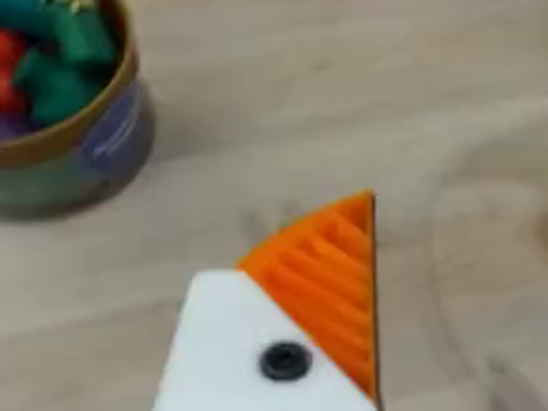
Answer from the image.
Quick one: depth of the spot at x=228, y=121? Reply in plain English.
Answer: Estimated at 0.464 metres.
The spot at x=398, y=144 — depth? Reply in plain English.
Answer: About 0.458 metres.
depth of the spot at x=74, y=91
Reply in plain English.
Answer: Maybe 0.396 metres.
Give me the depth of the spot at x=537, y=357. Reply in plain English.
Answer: Looks like 0.392 metres.
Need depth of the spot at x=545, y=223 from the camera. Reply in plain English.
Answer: It's about 0.432 metres away.
